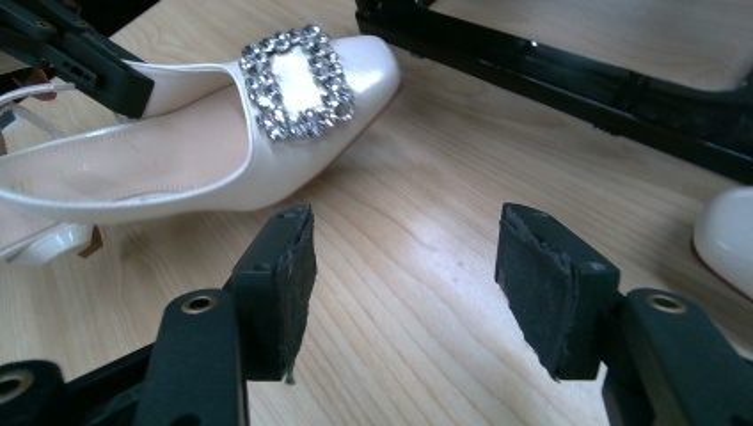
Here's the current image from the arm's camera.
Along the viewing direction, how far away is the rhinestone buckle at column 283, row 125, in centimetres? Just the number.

16.2

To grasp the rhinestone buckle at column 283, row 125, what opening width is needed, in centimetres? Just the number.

4.0

